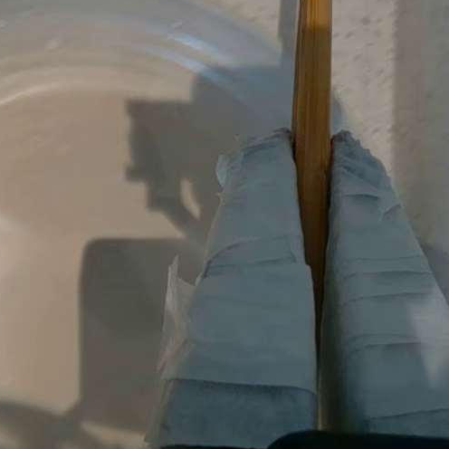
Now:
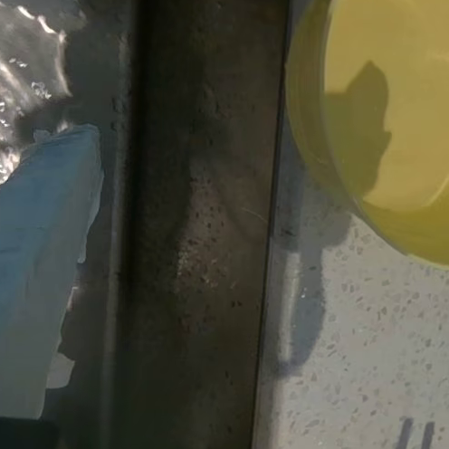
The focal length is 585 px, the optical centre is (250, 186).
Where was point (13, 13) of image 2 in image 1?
out of view
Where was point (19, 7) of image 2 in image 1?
out of view
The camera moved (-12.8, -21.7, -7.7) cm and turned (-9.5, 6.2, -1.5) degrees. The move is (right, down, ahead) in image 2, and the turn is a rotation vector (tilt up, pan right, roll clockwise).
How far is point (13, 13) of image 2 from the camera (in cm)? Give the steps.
Match in image 1: out of view, so can't triangulate
Depth by eye ≈ 38.5 cm
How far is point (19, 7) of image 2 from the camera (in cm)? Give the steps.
Match in image 1: out of view, so can't triangulate
Depth by eye ≈ 38.6 cm
